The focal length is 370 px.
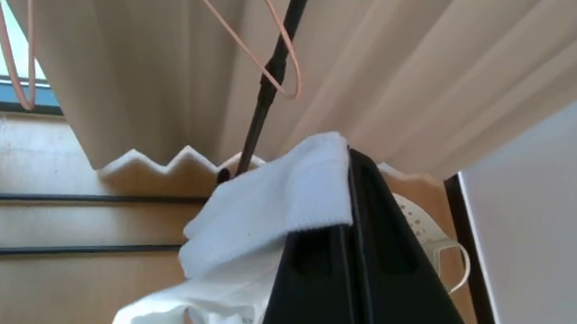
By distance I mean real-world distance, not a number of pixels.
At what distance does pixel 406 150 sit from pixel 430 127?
17.4 centimetres

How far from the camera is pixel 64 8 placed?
0.72 m

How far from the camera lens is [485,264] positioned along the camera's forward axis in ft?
4.60

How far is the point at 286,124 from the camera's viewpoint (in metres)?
1.15

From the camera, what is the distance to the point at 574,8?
2.502 ft

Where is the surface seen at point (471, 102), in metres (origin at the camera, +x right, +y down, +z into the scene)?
(0.544, -0.177, 1.069)

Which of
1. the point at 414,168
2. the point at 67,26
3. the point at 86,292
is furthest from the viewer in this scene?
the point at 414,168

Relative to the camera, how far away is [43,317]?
1.10 metres

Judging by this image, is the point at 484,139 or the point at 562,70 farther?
the point at 484,139

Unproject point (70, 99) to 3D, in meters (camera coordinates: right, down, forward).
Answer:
(-0.514, -0.149, 0.913)

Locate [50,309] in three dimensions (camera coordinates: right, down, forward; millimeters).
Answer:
(-703, 439, 1115)

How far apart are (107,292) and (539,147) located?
149.4 centimetres

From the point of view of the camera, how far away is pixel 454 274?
145.6cm

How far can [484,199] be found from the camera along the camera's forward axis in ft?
4.66

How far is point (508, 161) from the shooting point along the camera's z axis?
1.32m

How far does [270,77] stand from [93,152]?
82.5 cm

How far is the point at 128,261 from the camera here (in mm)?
1217

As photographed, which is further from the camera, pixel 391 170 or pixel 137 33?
pixel 391 170

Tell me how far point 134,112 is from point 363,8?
670 mm

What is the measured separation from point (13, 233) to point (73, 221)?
16.1cm

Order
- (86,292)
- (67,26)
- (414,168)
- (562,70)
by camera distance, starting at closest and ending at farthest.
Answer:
(67,26) → (562,70) → (86,292) → (414,168)

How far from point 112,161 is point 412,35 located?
1014 millimetres

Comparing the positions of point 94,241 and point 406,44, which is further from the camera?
point 94,241
